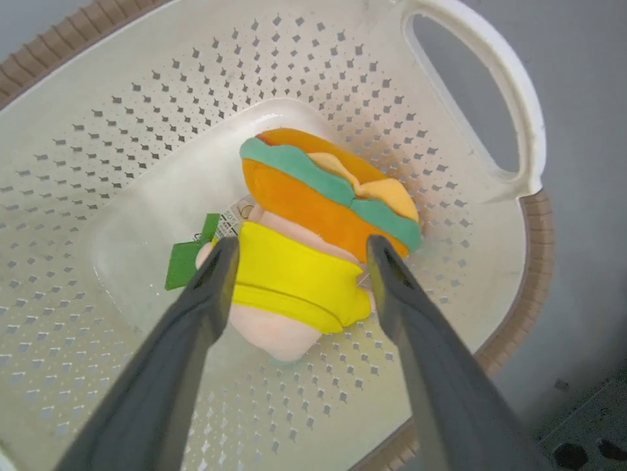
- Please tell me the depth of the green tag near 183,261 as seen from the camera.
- The camera is 0.237 m from the green tag near 183,261.
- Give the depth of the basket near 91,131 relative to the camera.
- About 0.184 m from the camera.
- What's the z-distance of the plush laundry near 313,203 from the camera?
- Approximately 0.187 m.
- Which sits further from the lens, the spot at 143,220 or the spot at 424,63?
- That would be the spot at 143,220.
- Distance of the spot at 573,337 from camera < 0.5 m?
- yes
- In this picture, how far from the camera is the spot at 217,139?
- 0.278 m from the camera.
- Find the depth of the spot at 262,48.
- The camera is 0.204 m from the spot at 262,48.
